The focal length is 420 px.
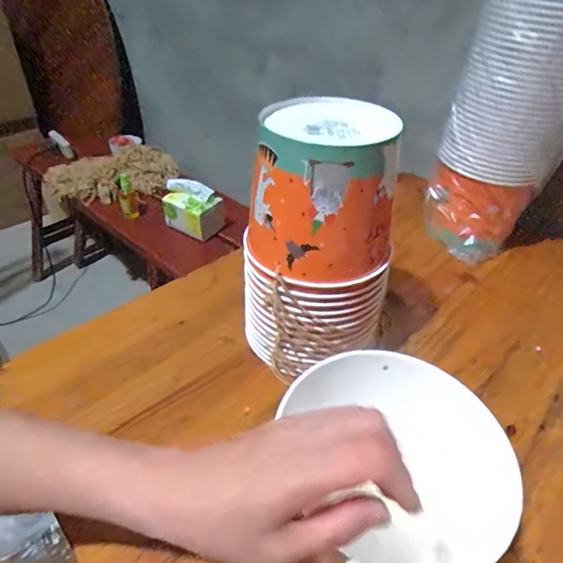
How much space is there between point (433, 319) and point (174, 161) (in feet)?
3.383

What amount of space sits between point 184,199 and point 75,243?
821 millimetres

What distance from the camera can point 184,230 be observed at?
3.574ft

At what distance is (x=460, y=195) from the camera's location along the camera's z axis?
667mm

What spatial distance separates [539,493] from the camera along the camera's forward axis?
404 millimetres

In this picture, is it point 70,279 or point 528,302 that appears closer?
point 528,302

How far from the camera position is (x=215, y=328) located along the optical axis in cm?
56.8

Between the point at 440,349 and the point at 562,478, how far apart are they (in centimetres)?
17.9

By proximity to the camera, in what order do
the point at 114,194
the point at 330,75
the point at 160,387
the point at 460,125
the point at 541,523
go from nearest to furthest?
the point at 541,523, the point at 160,387, the point at 460,125, the point at 330,75, the point at 114,194

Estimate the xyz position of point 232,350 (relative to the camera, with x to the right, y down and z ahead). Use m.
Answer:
(-0.063, 0.088, 0.538)

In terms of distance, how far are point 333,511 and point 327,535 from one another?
0.45 inches

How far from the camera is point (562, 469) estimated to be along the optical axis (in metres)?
0.426

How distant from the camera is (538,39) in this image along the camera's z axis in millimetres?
519

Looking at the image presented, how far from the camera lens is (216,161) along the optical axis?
1485mm

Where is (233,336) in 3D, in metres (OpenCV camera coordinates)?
(-0.064, 0.072, 0.558)

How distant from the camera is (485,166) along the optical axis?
0.614 m

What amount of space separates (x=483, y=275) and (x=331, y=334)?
36.5cm

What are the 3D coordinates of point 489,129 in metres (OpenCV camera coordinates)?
(0.298, -0.217, 0.600)

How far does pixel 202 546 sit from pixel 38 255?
1.701m

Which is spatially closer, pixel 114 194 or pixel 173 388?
pixel 173 388

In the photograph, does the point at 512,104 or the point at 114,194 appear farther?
the point at 114,194

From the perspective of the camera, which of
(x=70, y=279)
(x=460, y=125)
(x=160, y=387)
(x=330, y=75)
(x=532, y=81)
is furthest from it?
(x=70, y=279)

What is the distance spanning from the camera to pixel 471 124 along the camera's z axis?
61.3 cm
